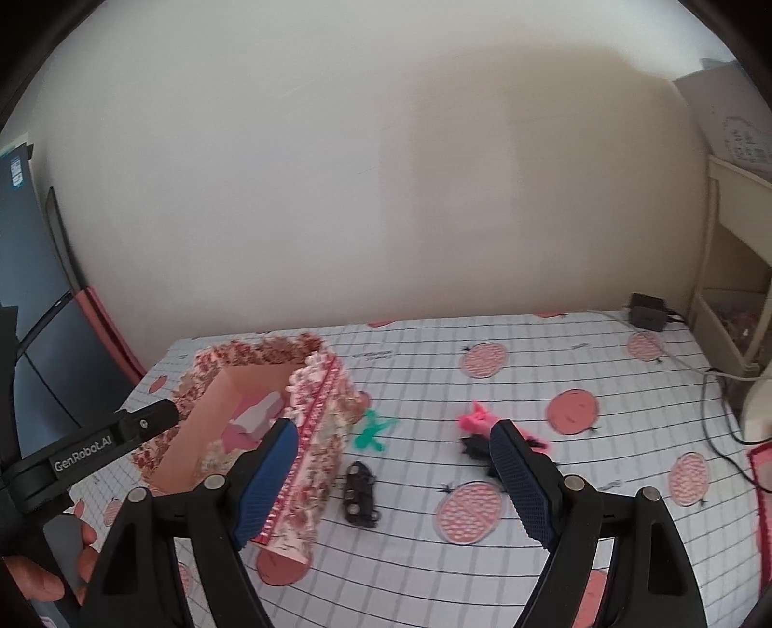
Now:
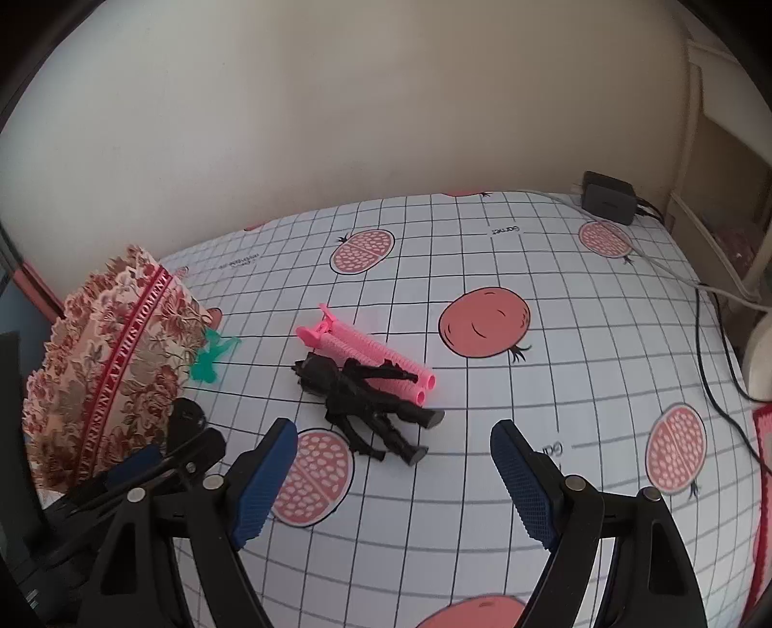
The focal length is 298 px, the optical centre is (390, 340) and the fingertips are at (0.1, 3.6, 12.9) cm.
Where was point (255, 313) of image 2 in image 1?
[406, 401]
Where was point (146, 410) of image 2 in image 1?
[321, 469]
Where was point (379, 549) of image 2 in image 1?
[522, 550]
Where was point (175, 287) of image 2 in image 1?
[344, 373]
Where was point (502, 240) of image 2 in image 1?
[578, 354]
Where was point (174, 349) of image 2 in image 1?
[341, 422]
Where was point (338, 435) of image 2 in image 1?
[492, 485]
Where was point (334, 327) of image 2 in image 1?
[486, 416]
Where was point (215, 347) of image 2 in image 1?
[376, 424]
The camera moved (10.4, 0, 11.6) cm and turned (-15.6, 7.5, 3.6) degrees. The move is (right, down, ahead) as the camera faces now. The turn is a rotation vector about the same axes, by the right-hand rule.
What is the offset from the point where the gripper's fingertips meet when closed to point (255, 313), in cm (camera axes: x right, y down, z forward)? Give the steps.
Same point in image 1: (406, 401)
Lens distortion: too large to triangulate
Depth: about 27.1 cm
Right of the camera: about -13.3 cm
Down from the camera: about -2.7 cm
Offset = (right, down, depth) - fingertips = (-13.3, -2.7, 27.1) - (0.1, 3.6, 12.9) = (-13.4, -6.3, 14.2) cm
Would closing now pinch that exact spot? no
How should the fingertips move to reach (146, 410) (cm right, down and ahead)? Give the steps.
Same point in image 1: (321, 469)
Lens distortion: too large to triangulate
Depth: about 18.6 cm
Right of the camera: about -21.0 cm
Down from the camera: about 6.0 cm
Offset = (right, down, depth) - fingertips = (-21.0, 6.0, 18.6) - (0.1, 3.6, 12.9) = (-21.1, 2.4, 5.7) cm
Would closing now pinch that exact spot? no
